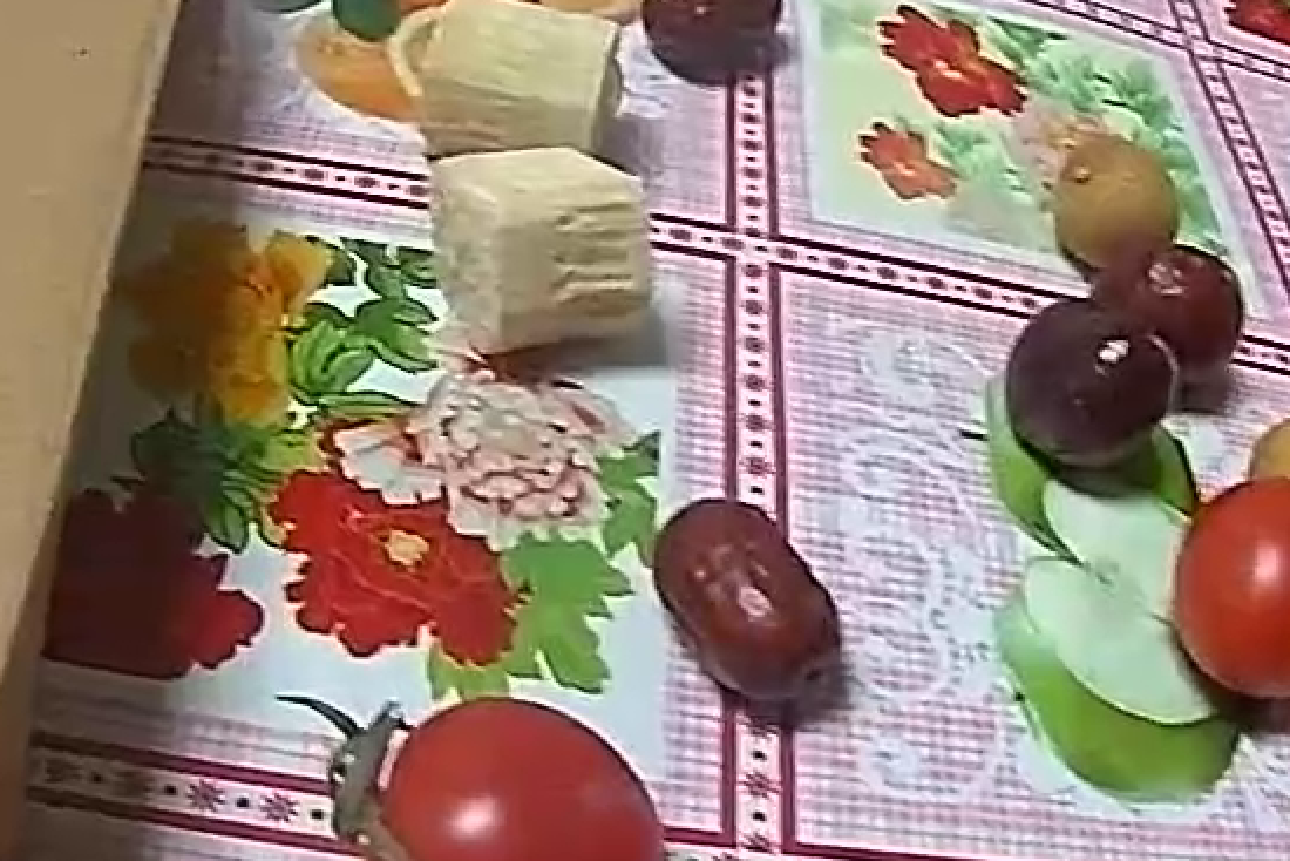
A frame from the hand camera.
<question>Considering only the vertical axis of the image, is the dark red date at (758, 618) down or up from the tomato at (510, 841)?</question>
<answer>up</answer>
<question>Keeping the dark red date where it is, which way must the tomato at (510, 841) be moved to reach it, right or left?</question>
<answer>right</answer>
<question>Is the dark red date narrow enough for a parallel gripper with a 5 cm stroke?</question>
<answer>yep</answer>
